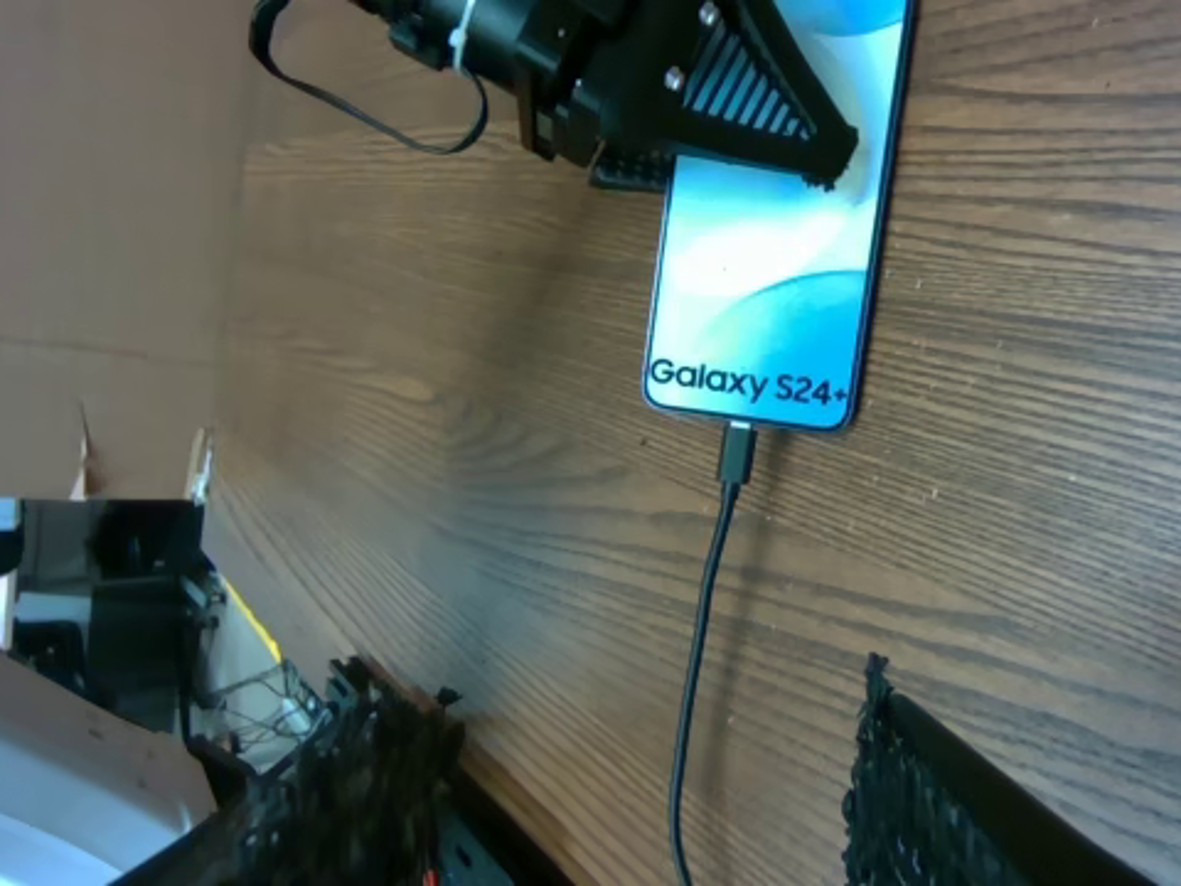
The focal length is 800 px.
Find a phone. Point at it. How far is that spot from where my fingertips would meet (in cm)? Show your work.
Where the fingertips would meet: pixel (650, 732), depth ≈ 9.5 cm
Phone: pixel (771, 247), depth ≈ 29.1 cm
Forward = object depth - fingertip depth = 29.1 - 9.5 = 19.6 cm
Right of the fingertips ≈ 4.4 cm
Down from the fingertips ≈ -10.5 cm
Straight-line distance = sqrt(forward^2 + right^2 + down^2) = sqrt(19.6^2 + 4.4^2 + (-10.5)^2) = 22.7 cm
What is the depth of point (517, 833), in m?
0.417
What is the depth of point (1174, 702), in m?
0.210
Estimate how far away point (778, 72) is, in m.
0.243
